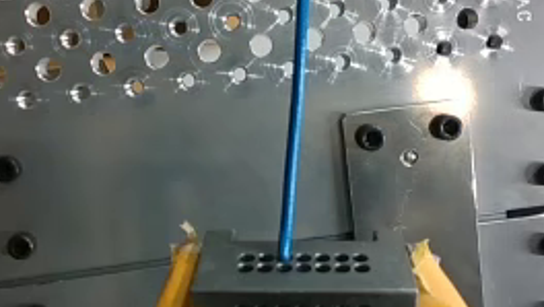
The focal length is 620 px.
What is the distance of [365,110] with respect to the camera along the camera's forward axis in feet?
0.798

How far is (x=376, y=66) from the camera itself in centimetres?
24.2

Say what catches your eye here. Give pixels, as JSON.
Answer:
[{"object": "connector", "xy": [306, 287]}]

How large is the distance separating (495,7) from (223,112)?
11.3 centimetres

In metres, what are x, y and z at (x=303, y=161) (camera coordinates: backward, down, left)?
(-0.245, 0.003, -0.013)

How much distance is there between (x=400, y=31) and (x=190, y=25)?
0.080m

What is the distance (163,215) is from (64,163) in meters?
0.042

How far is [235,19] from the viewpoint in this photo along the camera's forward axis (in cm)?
23.9

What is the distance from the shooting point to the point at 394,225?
0.804 ft

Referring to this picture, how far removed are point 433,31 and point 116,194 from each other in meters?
0.138

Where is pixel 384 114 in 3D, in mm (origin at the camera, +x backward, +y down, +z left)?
(-239, -15, -43)

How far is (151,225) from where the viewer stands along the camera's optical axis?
245 mm

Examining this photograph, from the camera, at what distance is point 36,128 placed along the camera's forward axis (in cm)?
23.9

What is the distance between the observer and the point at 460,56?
0.796 feet

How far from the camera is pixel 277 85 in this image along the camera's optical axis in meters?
0.241
